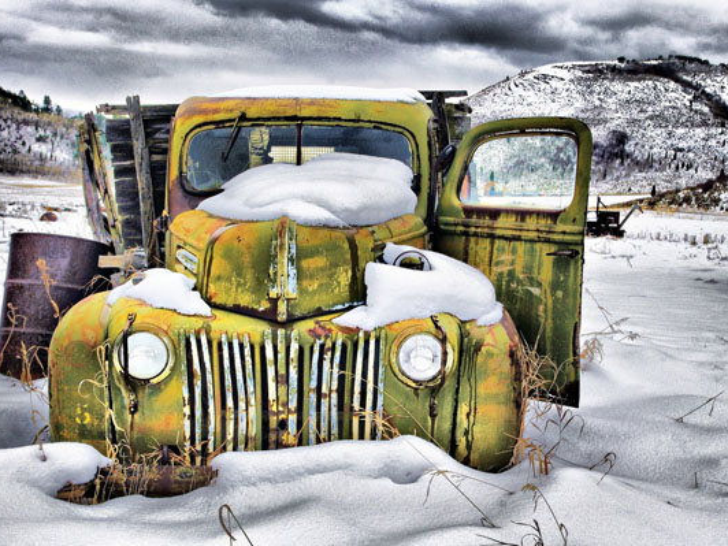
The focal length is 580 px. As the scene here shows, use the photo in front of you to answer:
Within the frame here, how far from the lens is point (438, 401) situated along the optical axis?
2.20m

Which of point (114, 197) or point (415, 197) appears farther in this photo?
point (114, 197)

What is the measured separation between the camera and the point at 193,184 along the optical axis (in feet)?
11.0

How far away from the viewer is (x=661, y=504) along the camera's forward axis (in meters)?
2.09

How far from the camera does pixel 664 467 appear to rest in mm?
2584

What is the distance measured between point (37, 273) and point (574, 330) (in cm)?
330

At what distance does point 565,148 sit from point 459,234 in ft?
2.32

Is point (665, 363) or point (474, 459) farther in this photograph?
point (665, 363)

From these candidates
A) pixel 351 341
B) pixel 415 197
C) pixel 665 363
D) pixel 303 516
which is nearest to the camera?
pixel 303 516

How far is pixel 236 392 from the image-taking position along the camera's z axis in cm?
215

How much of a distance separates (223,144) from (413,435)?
6.87ft

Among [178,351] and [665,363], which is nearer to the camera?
[178,351]

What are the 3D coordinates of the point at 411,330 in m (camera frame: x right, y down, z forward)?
(0.18, 0.22, 2.20)

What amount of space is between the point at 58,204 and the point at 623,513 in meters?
18.5

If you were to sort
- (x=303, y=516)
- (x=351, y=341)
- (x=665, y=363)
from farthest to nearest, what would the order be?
(x=665, y=363) > (x=351, y=341) > (x=303, y=516)

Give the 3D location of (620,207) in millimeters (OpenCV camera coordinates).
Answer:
(11068, -2837, 25088)

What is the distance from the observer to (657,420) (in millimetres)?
3091

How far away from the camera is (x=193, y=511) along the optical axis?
1928 mm

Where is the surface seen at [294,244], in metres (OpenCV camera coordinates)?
(-0.28, -0.12, 2.30)

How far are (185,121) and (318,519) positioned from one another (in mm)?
2522

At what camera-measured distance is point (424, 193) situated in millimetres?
3415

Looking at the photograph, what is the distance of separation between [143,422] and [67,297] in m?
2.06

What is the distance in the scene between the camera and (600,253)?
11415mm
